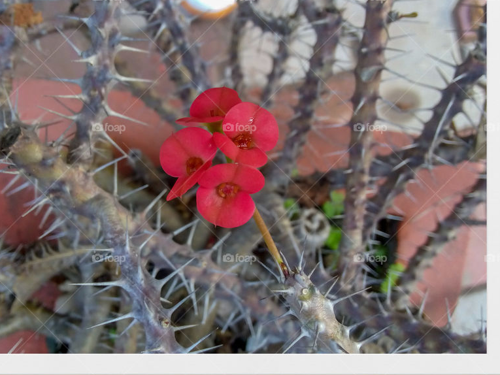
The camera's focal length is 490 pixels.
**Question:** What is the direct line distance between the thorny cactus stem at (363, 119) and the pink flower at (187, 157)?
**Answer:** approx. 6 cm

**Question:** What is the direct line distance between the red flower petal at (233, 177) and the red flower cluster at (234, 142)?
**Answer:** approx. 1 cm

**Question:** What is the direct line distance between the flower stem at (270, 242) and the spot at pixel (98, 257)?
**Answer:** approx. 5 cm

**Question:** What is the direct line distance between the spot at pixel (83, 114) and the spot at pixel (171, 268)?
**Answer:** approx. 5 cm

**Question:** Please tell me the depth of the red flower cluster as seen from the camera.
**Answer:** approx. 13 cm

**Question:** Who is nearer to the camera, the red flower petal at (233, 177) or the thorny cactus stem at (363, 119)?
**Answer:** the red flower petal

